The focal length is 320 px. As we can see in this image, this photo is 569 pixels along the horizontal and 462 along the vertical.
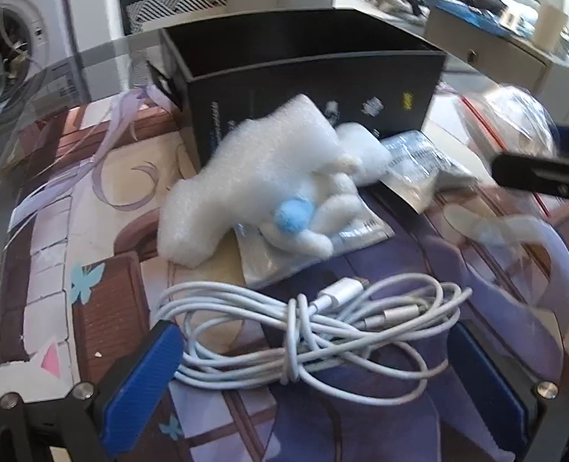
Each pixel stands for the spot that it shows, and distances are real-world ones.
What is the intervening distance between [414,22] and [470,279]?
45.51 inches

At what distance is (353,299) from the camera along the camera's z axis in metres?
0.12

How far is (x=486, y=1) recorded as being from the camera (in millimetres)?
1043

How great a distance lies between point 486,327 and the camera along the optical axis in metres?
0.13

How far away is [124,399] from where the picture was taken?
0.223ft

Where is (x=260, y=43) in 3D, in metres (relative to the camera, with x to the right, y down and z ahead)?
(-0.024, -0.156, 0.230)

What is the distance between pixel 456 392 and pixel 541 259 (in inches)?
4.57

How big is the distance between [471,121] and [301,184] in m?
0.09

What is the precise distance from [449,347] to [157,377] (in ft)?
0.33

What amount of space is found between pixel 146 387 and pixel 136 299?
68 millimetres

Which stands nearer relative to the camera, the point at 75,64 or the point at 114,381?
the point at 114,381

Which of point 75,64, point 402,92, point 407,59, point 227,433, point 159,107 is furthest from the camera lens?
point 75,64

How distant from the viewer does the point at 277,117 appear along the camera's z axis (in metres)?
0.12

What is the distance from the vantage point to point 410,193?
0.17m

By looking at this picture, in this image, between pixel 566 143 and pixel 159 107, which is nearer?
pixel 566 143

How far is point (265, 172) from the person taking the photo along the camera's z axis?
0.381 feet

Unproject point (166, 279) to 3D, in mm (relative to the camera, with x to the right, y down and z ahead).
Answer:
(-59, 24, 148)

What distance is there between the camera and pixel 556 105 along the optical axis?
0.56 metres

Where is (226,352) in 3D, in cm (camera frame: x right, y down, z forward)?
(-2.5, 5.2, 12.7)

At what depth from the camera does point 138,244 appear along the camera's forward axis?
16.0 cm

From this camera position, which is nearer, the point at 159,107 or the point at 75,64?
the point at 159,107

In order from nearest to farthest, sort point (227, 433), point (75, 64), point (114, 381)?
1. point (114, 381)
2. point (227, 433)
3. point (75, 64)

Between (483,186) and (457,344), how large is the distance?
15.5cm
